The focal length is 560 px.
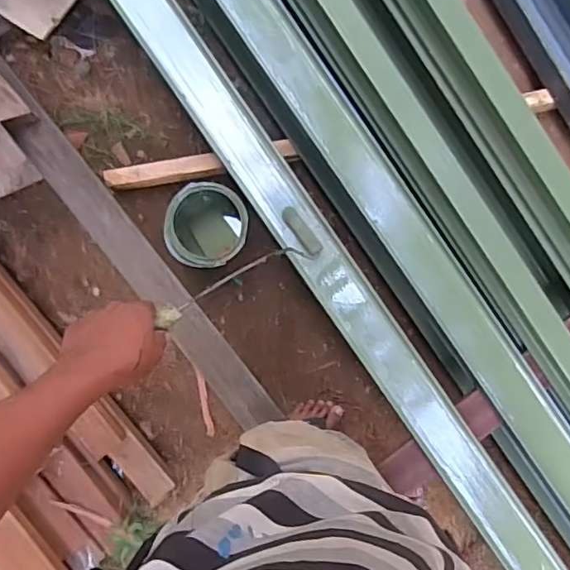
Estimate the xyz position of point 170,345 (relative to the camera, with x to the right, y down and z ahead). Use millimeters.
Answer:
(-267, 148, 1346)

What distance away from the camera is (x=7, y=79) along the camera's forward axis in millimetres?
1249

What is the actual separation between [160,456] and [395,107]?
92.5 cm

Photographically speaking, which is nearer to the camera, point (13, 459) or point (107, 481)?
point (13, 459)

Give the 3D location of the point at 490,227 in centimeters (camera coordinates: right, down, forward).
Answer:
(38.7, -10.5, 104.6)

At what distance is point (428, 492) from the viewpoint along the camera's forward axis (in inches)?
53.08

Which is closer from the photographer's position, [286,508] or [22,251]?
[286,508]

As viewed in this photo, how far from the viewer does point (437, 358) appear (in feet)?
4.229

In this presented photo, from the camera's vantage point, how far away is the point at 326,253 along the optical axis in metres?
1.064

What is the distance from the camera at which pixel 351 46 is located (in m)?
1.095

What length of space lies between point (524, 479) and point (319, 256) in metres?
0.753

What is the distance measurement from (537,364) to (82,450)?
0.951m

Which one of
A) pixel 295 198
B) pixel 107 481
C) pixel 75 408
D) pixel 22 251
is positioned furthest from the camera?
pixel 22 251

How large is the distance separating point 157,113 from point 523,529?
1.230 meters

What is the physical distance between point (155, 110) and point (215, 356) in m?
0.608

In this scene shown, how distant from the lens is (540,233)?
1.176 m

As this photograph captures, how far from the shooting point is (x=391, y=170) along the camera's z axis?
1.122 metres

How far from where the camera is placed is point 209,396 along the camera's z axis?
1345mm

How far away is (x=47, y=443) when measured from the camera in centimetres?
44.8

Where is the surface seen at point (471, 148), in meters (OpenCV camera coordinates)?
(0.403, -0.289, 1.211)

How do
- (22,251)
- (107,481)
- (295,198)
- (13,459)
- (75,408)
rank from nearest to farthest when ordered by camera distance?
(13,459) → (75,408) → (295,198) → (107,481) → (22,251)

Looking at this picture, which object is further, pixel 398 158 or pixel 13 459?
pixel 398 158

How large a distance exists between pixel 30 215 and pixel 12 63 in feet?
1.142
